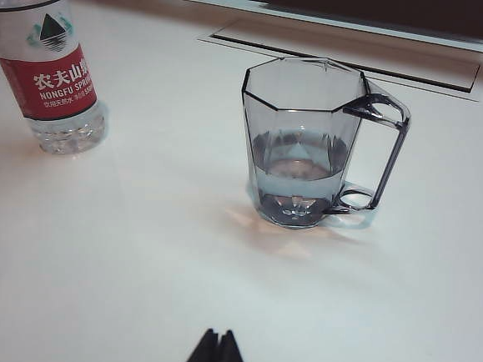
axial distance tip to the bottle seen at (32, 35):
24.2 cm
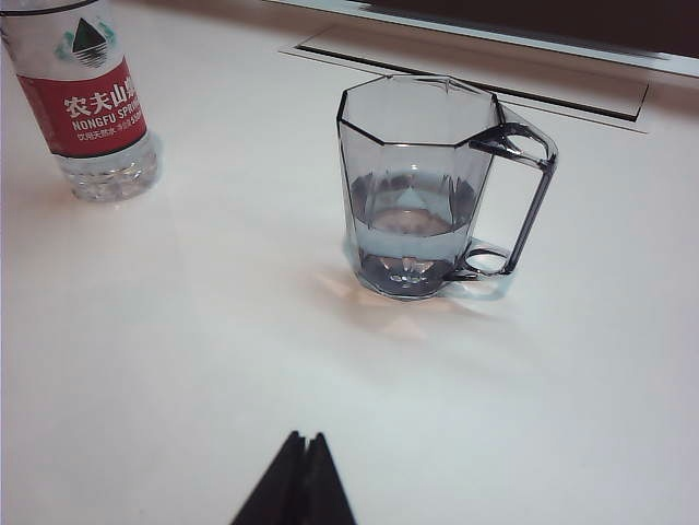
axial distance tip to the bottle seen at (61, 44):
24.2 cm
